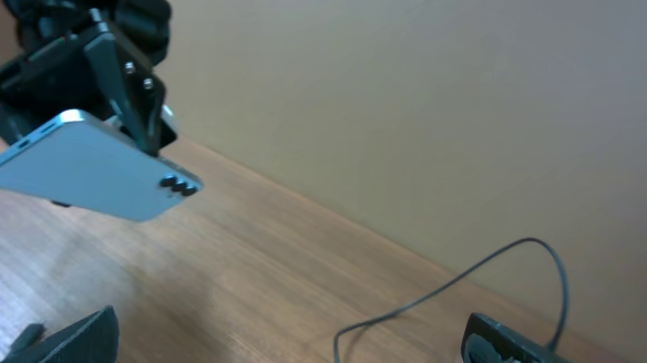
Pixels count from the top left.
- gripper pushed 300 mm where it points... still short of the phone near (76, 164)?
- Nope.
- Quick one: is the phone near (76, 164) leftward of the tool tip?
- Yep.
